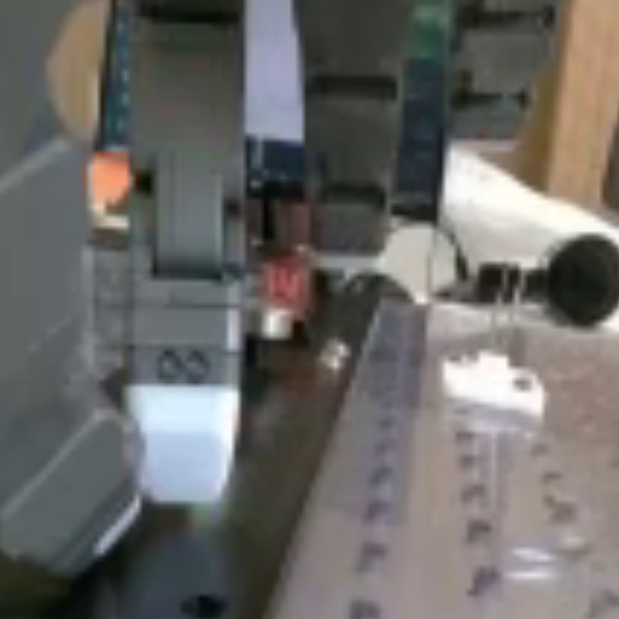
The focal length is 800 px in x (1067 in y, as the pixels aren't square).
Prompt: What's the difference between how far the point at (563, 119) is and how far the point at (271, 195) is from the camera?
Response: about 144.4 centimetres

Prompt: Tell me the distance between the camera and the point at (67, 487).
Response: about 9.6 centimetres

Prompt: How far away from the viewer does the point at (610, 300) sit?
Response: about 109.6 centimetres

Prompt: what is distance of the point at (452, 271) to the camera
Response: about 130.6 centimetres

Prompt: Need depth of the point at (195, 324) from the camera.
Response: about 14.2 centimetres

